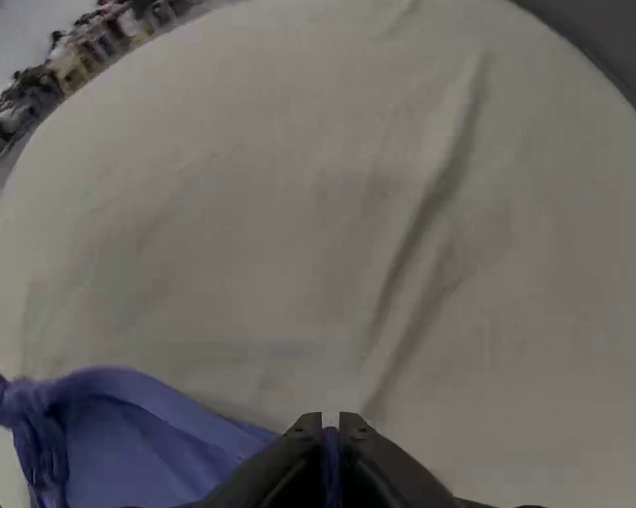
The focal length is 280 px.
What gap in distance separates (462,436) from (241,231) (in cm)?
24.5

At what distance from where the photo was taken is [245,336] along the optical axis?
208 mm

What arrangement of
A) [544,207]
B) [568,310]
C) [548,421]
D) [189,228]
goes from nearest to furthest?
[548,421]
[568,310]
[544,207]
[189,228]

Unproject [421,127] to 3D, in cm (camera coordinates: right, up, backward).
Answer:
(10.6, 13.6, -26.7)

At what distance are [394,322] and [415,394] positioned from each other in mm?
53

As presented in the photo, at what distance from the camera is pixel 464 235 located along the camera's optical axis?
0.686 ft

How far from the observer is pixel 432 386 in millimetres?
167

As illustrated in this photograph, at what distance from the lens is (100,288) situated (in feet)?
0.872

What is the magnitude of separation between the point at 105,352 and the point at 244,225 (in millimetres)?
201

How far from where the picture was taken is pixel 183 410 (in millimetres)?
133

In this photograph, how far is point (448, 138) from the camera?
0.834ft

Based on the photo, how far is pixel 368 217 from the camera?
23.1cm

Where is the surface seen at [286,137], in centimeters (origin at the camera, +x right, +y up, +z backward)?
(-3.5, 12.8, -29.4)

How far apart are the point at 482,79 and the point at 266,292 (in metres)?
0.382

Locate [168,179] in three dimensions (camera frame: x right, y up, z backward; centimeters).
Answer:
(-18.3, 9.6, -31.0)

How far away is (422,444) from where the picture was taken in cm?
15.1

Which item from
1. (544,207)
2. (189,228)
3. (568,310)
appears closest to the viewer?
(568,310)

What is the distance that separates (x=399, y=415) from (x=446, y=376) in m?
0.043

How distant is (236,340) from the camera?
0.208m

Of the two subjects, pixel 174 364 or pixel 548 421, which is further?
pixel 174 364

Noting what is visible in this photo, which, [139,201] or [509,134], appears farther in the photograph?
[139,201]

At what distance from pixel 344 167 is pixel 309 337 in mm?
158

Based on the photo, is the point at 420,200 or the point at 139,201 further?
the point at 139,201
